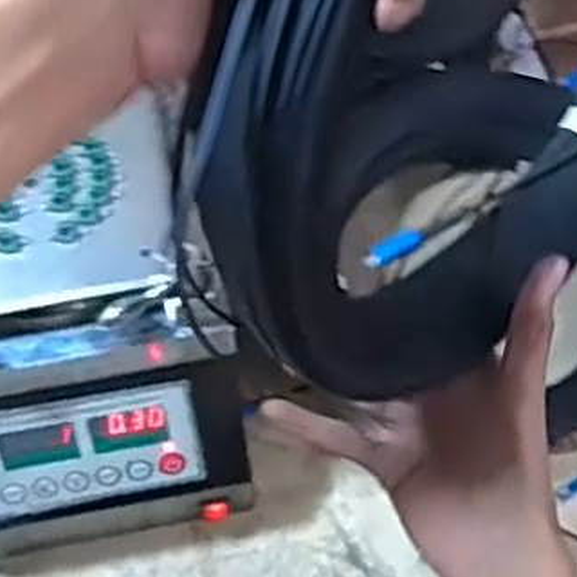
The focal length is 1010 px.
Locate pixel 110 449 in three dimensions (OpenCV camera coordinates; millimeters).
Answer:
(-123, 111, 699)

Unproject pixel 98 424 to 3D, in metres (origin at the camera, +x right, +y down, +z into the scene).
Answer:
(-0.130, 0.092, 0.688)

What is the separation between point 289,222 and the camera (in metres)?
0.315

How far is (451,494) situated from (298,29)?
0.907 feet

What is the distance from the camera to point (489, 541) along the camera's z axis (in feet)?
1.493

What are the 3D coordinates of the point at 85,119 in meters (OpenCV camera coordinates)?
(-0.061, -0.051, 0.300)

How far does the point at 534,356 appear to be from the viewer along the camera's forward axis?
458mm

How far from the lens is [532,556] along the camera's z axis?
1.461 feet

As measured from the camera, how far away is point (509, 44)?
100.2cm

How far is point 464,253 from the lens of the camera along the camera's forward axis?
514mm

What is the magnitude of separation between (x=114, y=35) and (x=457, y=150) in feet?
2.223

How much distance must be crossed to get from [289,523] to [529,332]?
0.412 metres

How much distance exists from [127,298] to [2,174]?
1.032ft

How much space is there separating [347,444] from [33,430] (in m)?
0.263

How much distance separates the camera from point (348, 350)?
1.284 ft

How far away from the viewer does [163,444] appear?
70.6cm

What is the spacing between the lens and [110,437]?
2.278 feet

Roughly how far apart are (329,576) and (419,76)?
0.469 metres
